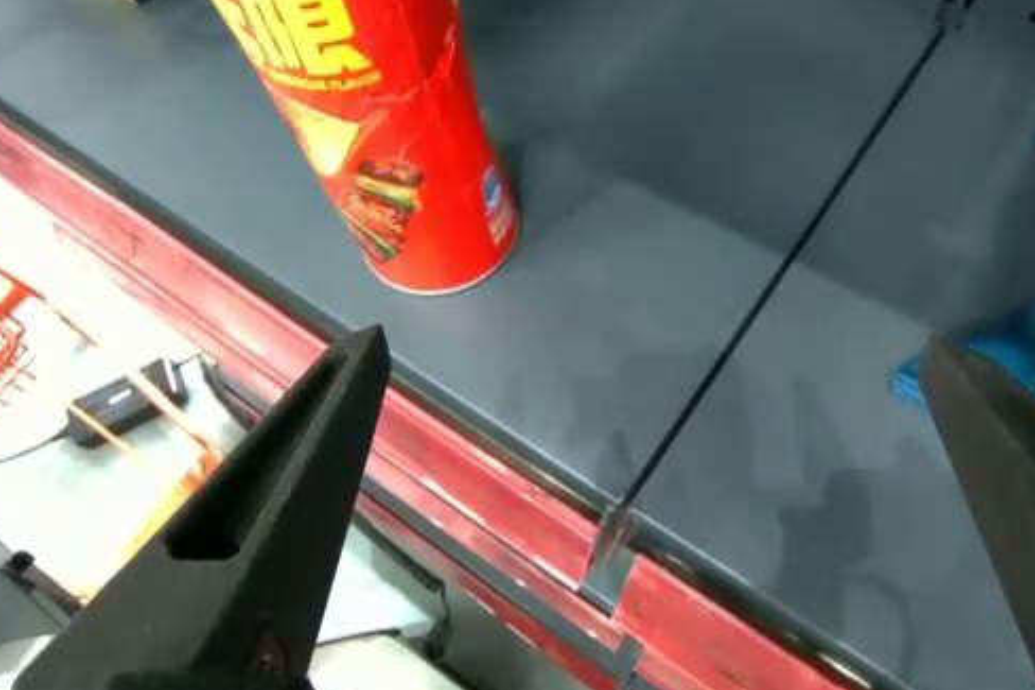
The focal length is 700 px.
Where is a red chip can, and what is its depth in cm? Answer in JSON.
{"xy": [355, 54], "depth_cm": 17.9}
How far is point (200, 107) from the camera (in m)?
0.34
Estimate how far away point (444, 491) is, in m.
0.29
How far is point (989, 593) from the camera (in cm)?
21.6
